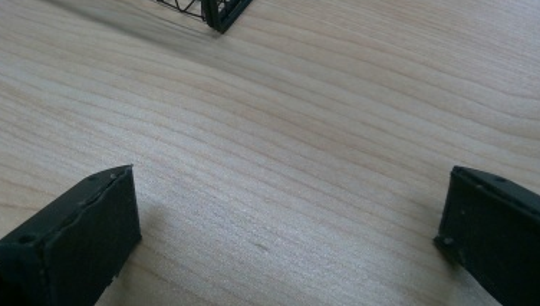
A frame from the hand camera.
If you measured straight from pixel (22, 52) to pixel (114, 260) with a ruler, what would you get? I get 14.5 cm.
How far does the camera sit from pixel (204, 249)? Close to 11.7 cm.
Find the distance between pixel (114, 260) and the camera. The depth is 7.7 cm.
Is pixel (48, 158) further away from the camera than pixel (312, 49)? No
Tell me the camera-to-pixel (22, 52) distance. About 15.8 cm.
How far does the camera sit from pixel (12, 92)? I'd estimate 14.7 cm.
